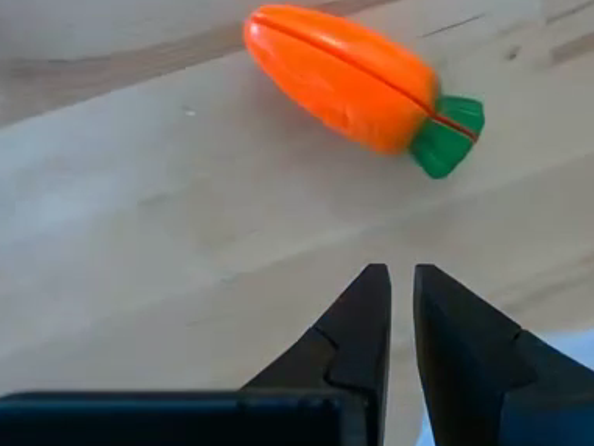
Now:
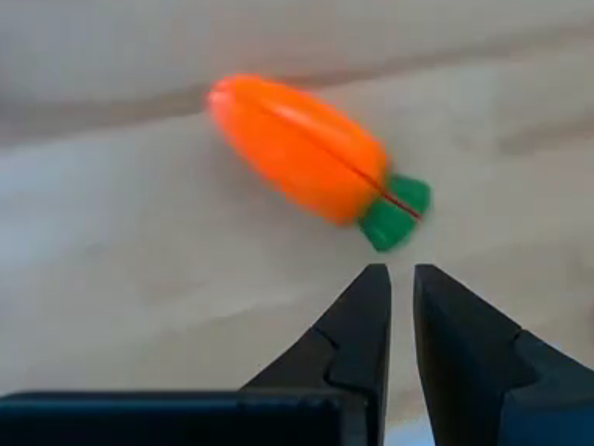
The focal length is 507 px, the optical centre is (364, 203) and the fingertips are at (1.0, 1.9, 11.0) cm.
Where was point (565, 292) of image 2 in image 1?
out of view
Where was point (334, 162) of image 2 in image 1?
[380, 88]
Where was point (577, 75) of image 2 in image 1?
out of view
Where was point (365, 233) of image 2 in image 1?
[418, 160]
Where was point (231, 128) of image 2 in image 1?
[271, 63]
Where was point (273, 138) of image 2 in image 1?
[315, 69]
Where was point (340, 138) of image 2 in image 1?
[384, 62]
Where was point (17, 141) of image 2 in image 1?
[57, 100]
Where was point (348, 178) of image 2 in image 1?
[397, 104]
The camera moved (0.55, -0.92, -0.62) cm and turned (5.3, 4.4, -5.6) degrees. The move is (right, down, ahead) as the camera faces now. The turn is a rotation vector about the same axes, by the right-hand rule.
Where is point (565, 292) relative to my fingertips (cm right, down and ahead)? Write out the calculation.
Same point in image 1: out of view, so can't triangulate
Depth ≈ 24.4 cm
Right of the camera = (x − centre x) × depth / focal length = (565 − 364) × 24.4 / 507 = 9.7 cm
Down from the camera = (y − centre y) × depth / focal length = (292 − 203) × 24.4 / 507 = 4.3 cm
Offset = (right, down, depth) − fingertips = (9.7, 4.3, 24.4) − (1.0, 1.9, 11.0) = (8.7, 2.4, 13.4) cm
Between the fingers? no
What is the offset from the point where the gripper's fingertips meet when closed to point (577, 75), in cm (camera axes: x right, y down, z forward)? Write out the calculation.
Same point in image 1: out of view, so can't triangulate
Depth ≈ 22.0 cm
Right of the camera = (x − centre x) × depth / focal length = (577 − 364) × 22.0 / 507 = 9.2 cm
Down from the camera = (y − centre y) × depth / focal length = (75 − 203) × 22.0 / 507 = -5.6 cm
Offset = (right, down, depth) − fingertips = (9.2, -5.6, 22.0) − (1.0, 1.9, 11.0) = (8.2, -7.5, 11.0) cm
Between the fingers? no
